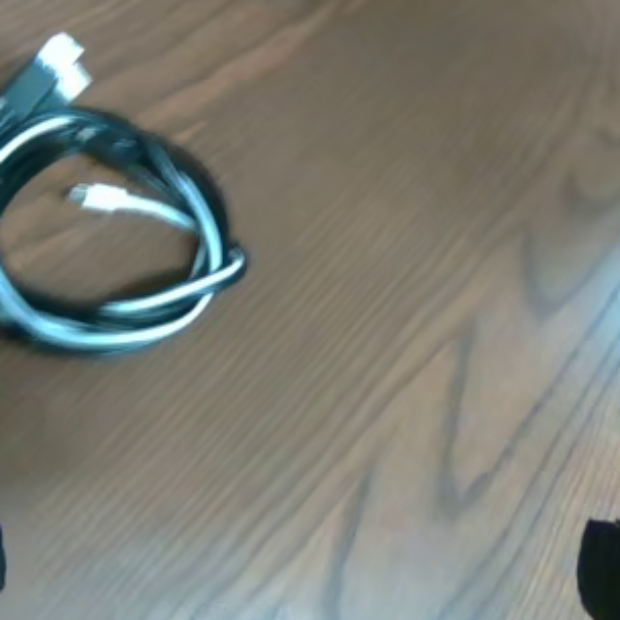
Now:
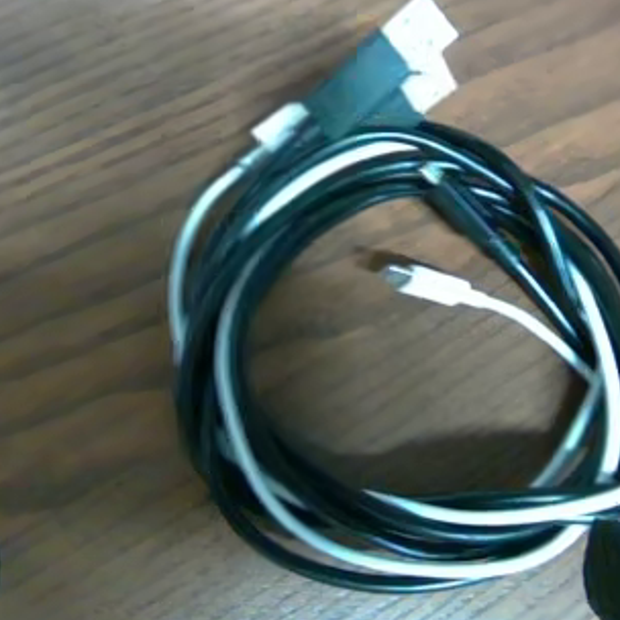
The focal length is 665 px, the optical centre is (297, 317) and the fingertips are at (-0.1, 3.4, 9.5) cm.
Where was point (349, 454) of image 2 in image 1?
[77, 300]
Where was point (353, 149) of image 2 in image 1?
[35, 126]
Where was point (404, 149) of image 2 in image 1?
[67, 122]
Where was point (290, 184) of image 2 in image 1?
[0, 151]
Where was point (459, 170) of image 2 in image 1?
[104, 131]
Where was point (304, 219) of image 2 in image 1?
[14, 172]
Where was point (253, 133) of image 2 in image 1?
out of view
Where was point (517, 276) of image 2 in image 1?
[150, 188]
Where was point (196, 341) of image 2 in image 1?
out of view
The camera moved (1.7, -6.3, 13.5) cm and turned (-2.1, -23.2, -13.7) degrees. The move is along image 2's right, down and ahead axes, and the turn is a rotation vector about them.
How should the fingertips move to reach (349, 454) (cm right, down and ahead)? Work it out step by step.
Same point in image 1: (77, 300)
Lens distortion: small
Corrected for the turn = (77, 300) rotated by (2.1, 23.2, 13.7) degrees = (364, 259)
Shift in y = 259 - 454 = -195 px
Pixels from centre = 259 - 317 = -58 px
Depth = (focal length * move down - pixels from centre * move ahead) / shift = (665 * (-6.3) - (-58) * 13.5) / (-195) = (-4189.5 - (-783)) / (-195) = -3406.5 / (-195) = 17.5 cm
Right of the camera = (x - centre x) * depth / focal length = (349 - 297) * 17.5 / 665 = 1.4 cm
Down from the camera = (y - centre y) * depth / focal length = (454 - 317) * 17.5 / 665 = 3.6 cm
Offset = (right, down, depth) - fingertips = (1.4, 3.6, 17.5) - (-0.1, 3.4, 9.5) = (1.5, 0.2, 8.0) cm
If I closed now, would that point be between the fingertips? no
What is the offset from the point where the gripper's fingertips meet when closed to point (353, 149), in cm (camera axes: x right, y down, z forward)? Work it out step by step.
Same point in image 1: (35, 126)
Lens distortion: small
Corrected for the turn = (35, 126) rotated by (2.1, 23.2, 13.7) degrees = (365, 88)
Shift in y = 88 - 149 = -61 px
Pixels from centre = 88 - 317 = -229 px
Depth = (focal length * move down - pixels from centre * move ahead) / shift = (665 * (-6.3) - (-229) * 13.5) / (-61) = (-4189.5 - (-3091.5)) / (-61) = -1098 / (-61) = 18.0 cm
Right of the camera = (x - centre x) * depth / focal length = (353 - 297) * 18.0 / 665 = 1.5 cm
Down from the camera = (y - centre y) * depth / focal length = (149 - 317) * 18.0 / 665 = -4.5 cm
Offset = (right, down, depth) - fingertips = (1.5, -4.5, 18.0) - (-0.1, 3.4, 9.5) = (1.6, -7.9, 8.5) cm
If I closed now, would that point be between the fingertips? no
